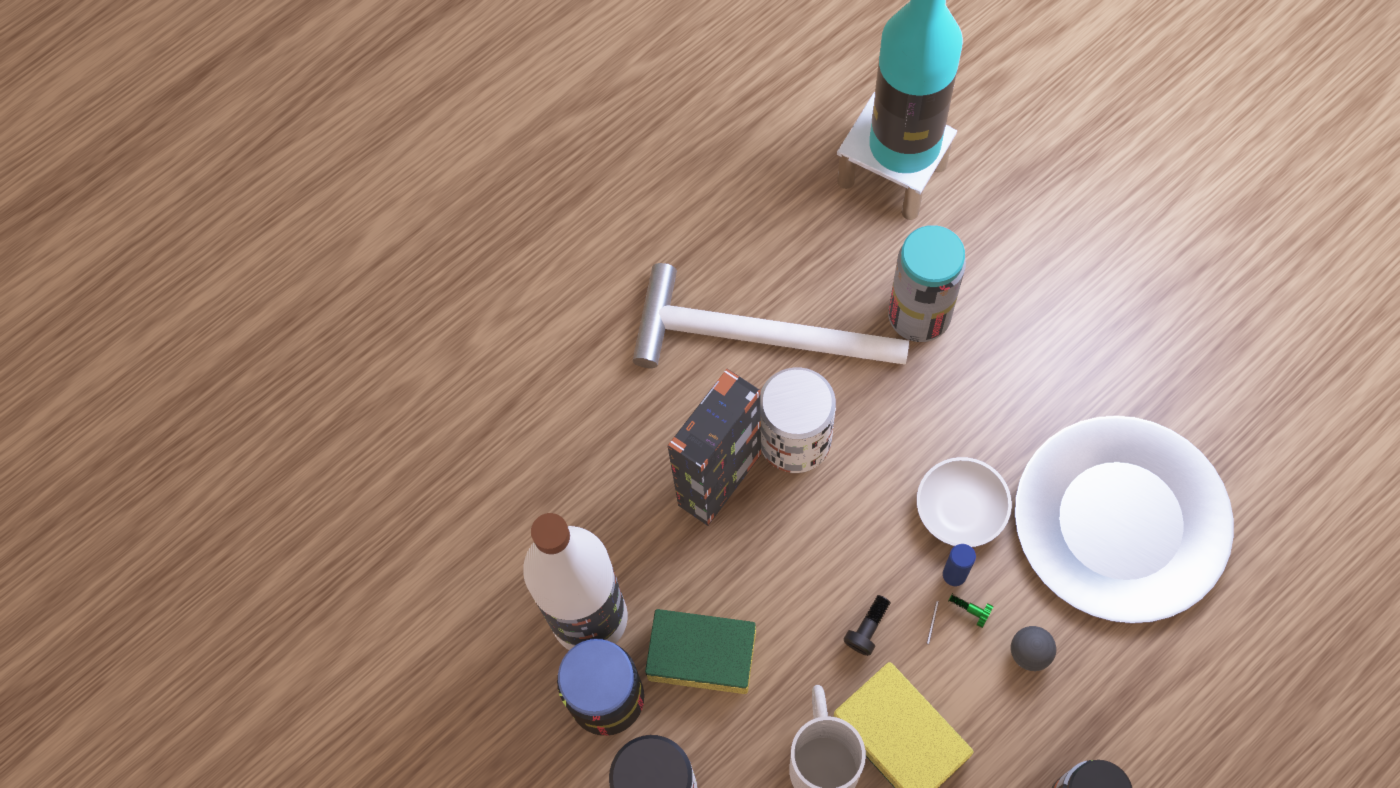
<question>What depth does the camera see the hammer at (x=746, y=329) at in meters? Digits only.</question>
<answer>1.61</answer>
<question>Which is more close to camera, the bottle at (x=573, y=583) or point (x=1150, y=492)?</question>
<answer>bottle at (x=573, y=583)</answer>
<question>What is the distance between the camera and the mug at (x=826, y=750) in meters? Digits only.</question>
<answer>1.47</answer>
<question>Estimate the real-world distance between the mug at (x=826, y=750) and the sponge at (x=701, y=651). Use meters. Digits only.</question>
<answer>0.15</answer>
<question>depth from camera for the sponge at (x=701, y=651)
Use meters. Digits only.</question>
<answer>1.47</answer>
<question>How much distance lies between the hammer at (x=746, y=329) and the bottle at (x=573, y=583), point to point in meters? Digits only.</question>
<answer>0.40</answer>
